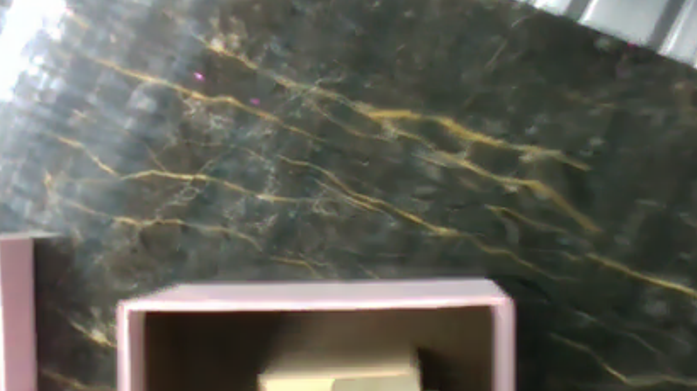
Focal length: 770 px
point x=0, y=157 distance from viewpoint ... 37 cm
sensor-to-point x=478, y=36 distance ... 35 cm
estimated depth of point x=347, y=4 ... 36 cm
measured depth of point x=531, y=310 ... 35 cm
